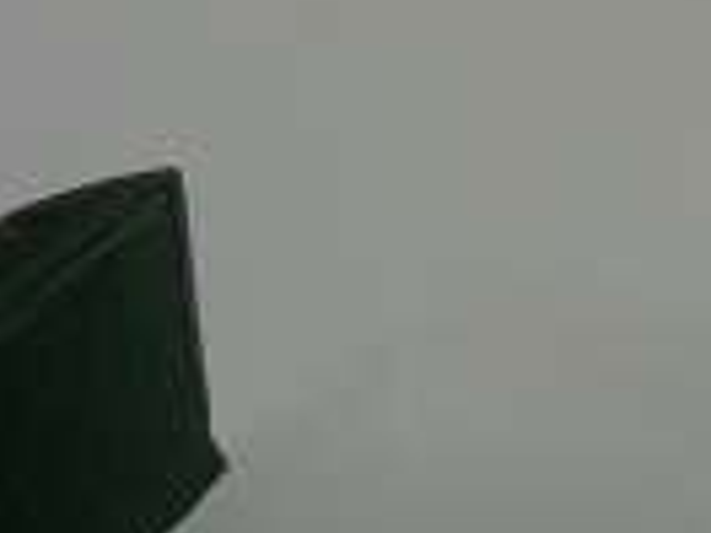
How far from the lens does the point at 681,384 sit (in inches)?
7.28

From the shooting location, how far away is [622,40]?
0.248 meters

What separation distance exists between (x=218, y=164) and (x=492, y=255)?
0.184ft

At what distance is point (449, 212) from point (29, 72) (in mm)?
92

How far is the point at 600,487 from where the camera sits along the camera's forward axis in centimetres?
17.4

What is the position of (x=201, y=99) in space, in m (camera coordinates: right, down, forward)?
(-0.029, -0.033, 0.244)

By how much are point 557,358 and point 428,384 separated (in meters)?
0.021

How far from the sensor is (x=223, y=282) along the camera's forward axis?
209 mm

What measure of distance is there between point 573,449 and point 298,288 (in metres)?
0.056

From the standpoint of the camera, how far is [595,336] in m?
0.194

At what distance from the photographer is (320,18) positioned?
25.9 cm

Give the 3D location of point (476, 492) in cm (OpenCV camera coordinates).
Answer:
(1.8, 3.3, 17.6)

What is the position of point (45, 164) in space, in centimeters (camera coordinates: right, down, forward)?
(-5.4, -1.9, 23.4)

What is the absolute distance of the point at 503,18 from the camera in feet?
0.838

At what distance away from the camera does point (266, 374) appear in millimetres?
195

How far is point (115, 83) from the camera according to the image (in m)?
0.249
